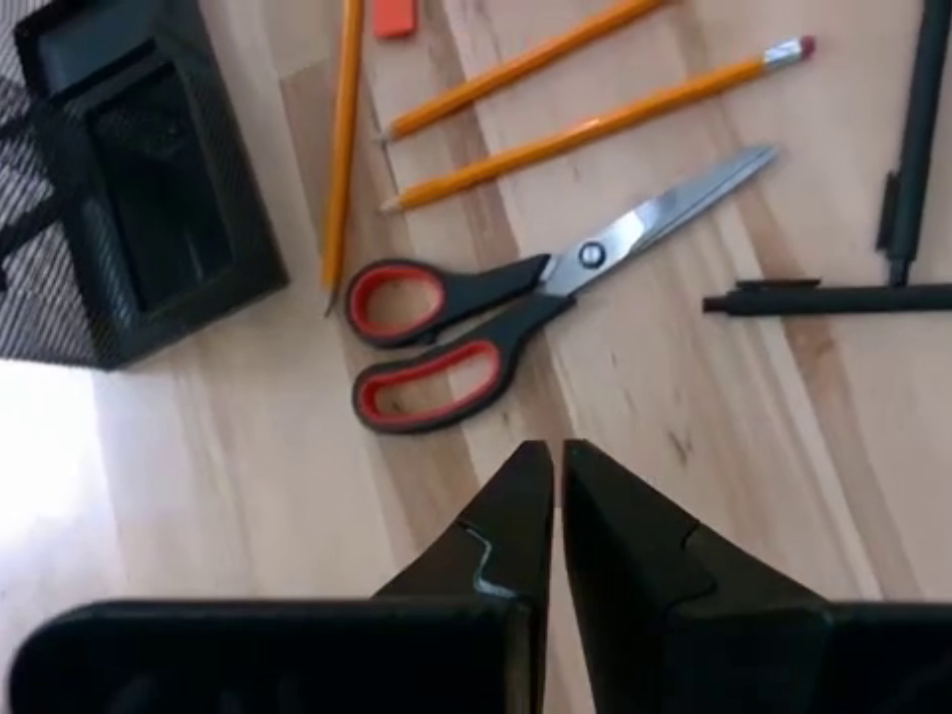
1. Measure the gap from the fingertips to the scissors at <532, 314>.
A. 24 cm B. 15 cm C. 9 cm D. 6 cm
B.
